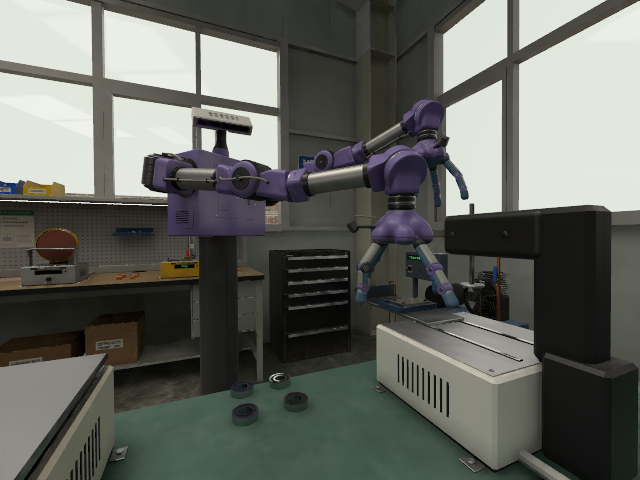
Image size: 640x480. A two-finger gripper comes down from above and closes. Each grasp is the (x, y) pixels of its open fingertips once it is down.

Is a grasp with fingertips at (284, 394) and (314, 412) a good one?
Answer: Yes

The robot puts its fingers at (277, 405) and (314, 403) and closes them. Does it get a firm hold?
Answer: Yes

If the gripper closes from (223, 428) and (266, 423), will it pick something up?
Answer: No

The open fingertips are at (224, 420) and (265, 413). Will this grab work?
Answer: Yes

